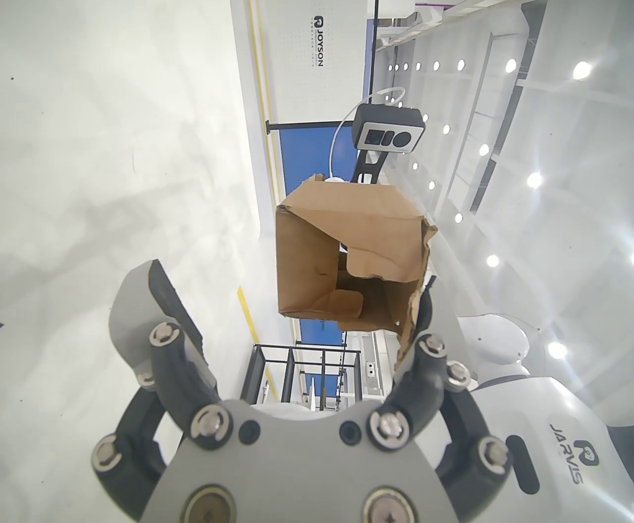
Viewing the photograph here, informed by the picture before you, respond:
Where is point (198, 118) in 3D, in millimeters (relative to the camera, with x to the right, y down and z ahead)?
(-140, -198, 308)

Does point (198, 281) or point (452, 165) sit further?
point (452, 165)

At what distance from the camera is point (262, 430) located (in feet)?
0.190

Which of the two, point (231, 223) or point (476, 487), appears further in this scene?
point (231, 223)

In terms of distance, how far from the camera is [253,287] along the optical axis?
2.466 m

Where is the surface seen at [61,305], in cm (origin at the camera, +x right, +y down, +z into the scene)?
(-16.6, 2.7, 15.3)

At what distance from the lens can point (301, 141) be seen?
282.1 cm

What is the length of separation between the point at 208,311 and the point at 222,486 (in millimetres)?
352

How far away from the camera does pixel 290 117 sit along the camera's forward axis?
105.16 inches

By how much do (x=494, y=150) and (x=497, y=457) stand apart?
5952mm

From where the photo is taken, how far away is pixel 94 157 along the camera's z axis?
170 mm

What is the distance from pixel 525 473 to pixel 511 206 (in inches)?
204.94

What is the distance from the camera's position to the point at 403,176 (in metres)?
7.154

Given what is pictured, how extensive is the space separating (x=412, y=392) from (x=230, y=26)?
0.554 meters

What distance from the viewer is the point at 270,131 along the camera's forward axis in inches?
110.12

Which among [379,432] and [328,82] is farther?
[328,82]

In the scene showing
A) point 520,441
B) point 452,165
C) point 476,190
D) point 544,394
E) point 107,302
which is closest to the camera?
point 107,302

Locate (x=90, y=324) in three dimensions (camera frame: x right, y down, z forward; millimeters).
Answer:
(-165, 45, 176)

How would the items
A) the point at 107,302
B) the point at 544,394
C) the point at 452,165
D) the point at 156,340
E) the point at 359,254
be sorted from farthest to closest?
the point at 452,165 → the point at 544,394 → the point at 107,302 → the point at 359,254 → the point at 156,340

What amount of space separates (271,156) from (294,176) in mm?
387

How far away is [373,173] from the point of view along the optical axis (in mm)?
304

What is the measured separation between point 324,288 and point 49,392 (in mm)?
197

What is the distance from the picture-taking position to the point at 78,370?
0.540ft
